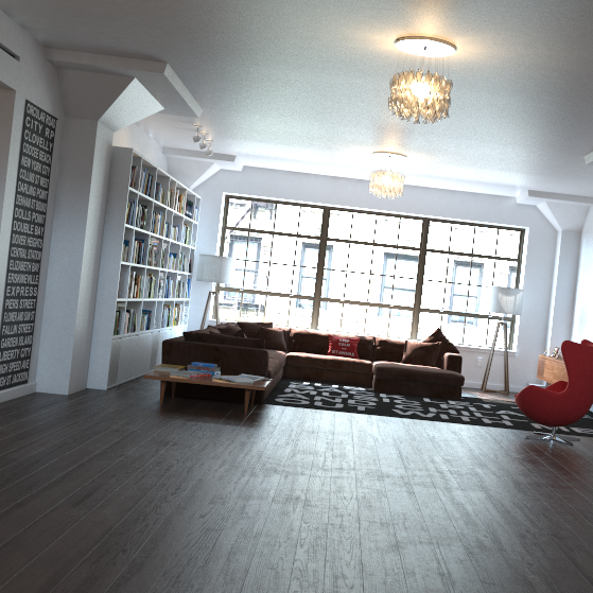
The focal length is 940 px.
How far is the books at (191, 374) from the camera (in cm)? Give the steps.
Opposite edges: (169, 372), (212, 375)
True span ≈ 40.1 cm
Span in the image = sqrt((212 - 169)^2 + (375 - 372)^2) = 43 px
Depth = focal length * true span / span in the image = 940 * 40.1 / 43 = 876.6 cm
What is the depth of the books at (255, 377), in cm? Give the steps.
Opposite edges: (239, 374), (270, 378)
True span ≈ 29.9 cm
Span in the image = sqrt((270 - 239)^2 + (378 - 374)^2) = 31 px
Depth = focal length * true span / span in the image = 940 * 29.9 / 31 = 906.6 cm
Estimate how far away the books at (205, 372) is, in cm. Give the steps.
Opposite edges: (187, 371), (220, 372)
True span ≈ 32.9 cm
Span in the image = sqrt((220 - 187)^2 + (372 - 371)^2) = 33 px
Depth = focal length * true span / span in the image = 940 * 32.9 / 33 = 937.2 cm
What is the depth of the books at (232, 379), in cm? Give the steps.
Opposite edges: (213, 377), (258, 379)
True span ≈ 42.5 cm
Span in the image = sqrt((258 - 213)^2 + (379 - 377)^2) = 45 px
Depth = focal length * true span / span in the image = 940 * 42.5 / 45 = 887.8 cm
